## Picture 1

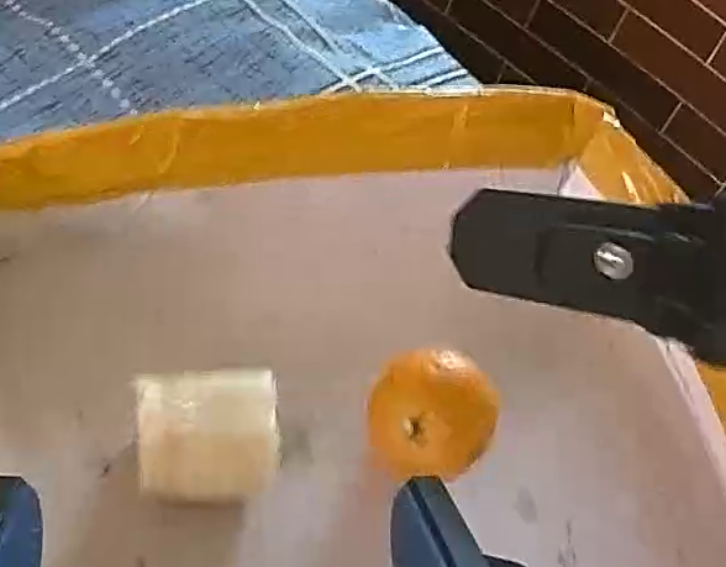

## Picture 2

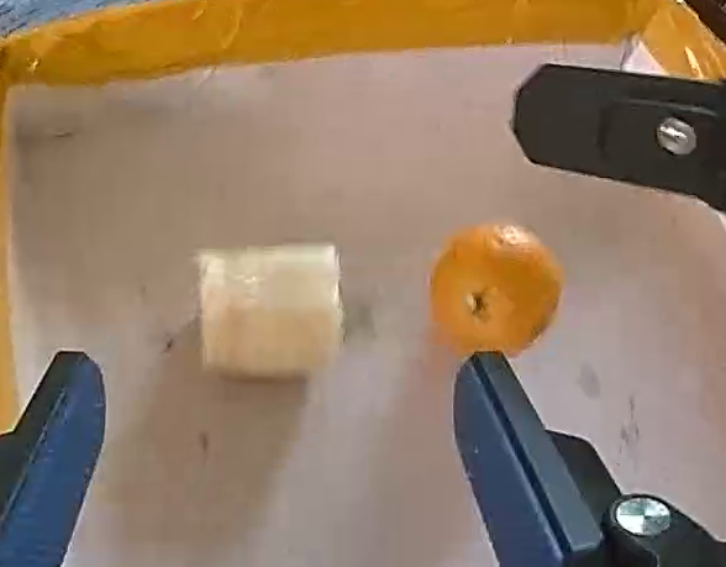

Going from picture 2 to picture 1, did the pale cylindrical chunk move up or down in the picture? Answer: down
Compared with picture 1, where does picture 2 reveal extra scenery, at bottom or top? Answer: bottom
